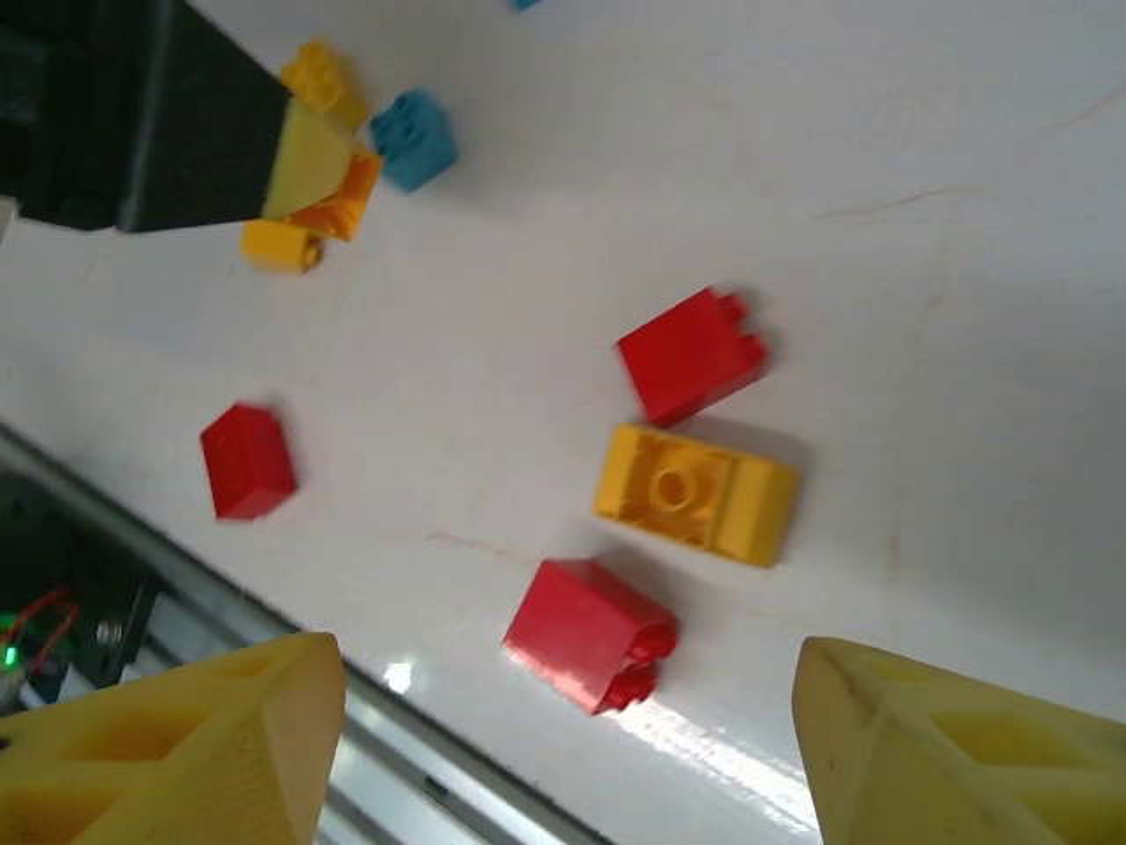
If a photographer sorted just the red lego at (588, 632) and the yellow brick at (278, 247) into near and far layers, would the yellow brick at (278, 247) go in the foreground or the background? Answer: the background
Coming at the yellow brick at (278, 247) from the side opposite the yellow lego at (716, 500): is that the right or left in the camera image? Answer: left
Does the yellow brick at (278, 247) fail to be nearer the lens than the yellow lego at (716, 500)? Answer: yes
With zero at the image's left edge, would a horizontal ruler reading at the yellow brick at (278, 247) exceed one at the red lego at (588, 632)? Answer: no
